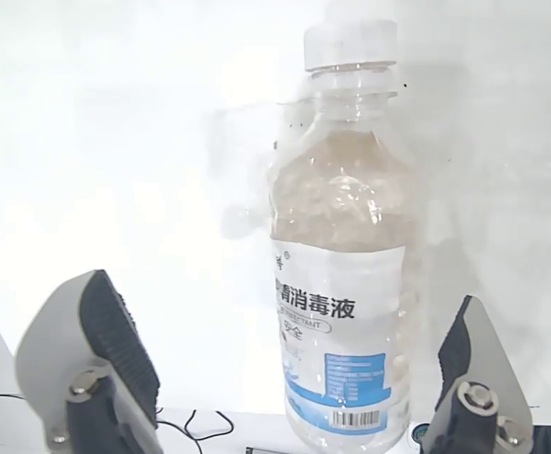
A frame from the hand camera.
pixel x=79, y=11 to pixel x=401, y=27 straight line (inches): 5.4
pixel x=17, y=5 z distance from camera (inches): 6.3
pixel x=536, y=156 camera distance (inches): 5.9
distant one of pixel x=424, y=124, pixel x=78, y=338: pixel x=424, y=124
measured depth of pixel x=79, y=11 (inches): 6.2
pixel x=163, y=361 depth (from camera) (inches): 8.9
